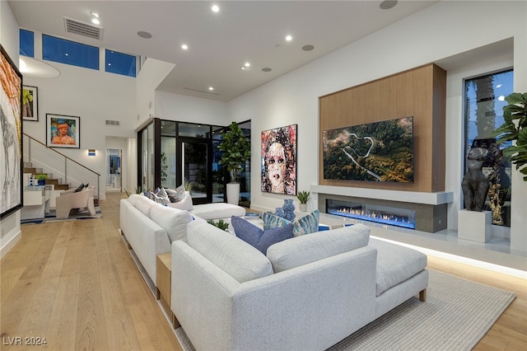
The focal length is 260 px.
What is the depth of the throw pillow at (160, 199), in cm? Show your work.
Endpoints: (149, 195), (169, 204)
Real size ≈ 33.1 cm
Apparent size = sqrt((169 - 149)^2 + (204 - 195)^2) = 22 px
Depth = focal length * real size / apparent size = 260 * 33.1 / 22 = 391.2 cm
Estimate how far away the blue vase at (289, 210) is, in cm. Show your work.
Endpoints: (290, 199), (291, 221)
Real size ≈ 30.3 cm
Apparent size = sqrt((291 - 290)^2 + (221 - 199)^2) = 22 px
Depth = focal length * real size / apparent size = 260 * 30.3 / 22 = 358.1 cm
